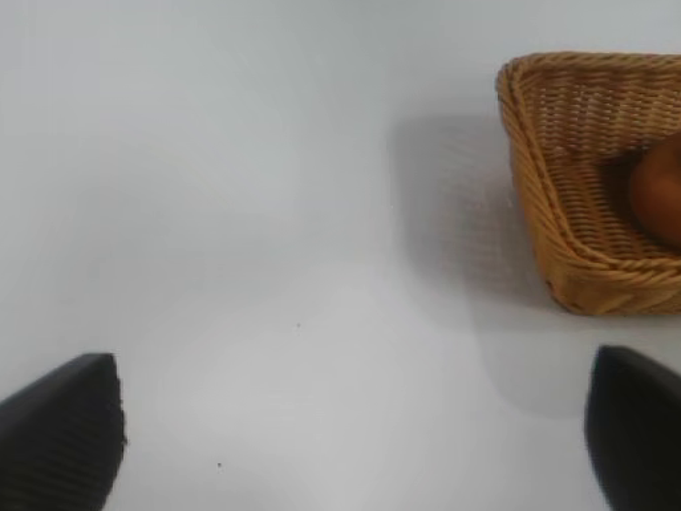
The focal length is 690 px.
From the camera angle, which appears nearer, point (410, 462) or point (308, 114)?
point (410, 462)

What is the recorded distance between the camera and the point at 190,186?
0.499 metres

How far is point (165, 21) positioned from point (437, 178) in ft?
0.969

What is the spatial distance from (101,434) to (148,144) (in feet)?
1.433

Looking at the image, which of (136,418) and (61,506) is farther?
(136,418)

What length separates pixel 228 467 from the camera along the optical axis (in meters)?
0.370

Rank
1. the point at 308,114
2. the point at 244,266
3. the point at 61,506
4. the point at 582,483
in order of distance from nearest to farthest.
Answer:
the point at 61,506 < the point at 582,483 < the point at 244,266 < the point at 308,114

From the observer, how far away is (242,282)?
448mm

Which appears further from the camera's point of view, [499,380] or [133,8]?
[133,8]

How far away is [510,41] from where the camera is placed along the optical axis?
2.067ft

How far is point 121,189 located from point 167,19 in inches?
8.28

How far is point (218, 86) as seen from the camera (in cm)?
57.0

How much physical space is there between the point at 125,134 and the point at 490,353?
317mm

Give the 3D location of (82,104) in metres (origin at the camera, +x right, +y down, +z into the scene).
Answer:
(-0.202, -0.119, 0.548)

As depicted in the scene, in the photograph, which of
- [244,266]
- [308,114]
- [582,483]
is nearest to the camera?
[582,483]

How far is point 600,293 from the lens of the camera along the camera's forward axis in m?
0.388

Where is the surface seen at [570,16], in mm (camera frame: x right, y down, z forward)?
(222, -232, 661)

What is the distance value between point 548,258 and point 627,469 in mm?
300

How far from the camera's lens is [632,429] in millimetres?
107

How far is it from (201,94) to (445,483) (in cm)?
36.2

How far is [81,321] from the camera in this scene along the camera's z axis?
0.424m

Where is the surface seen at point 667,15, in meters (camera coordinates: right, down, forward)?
(0.322, -0.237, 0.671)

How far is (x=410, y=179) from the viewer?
0.513 m
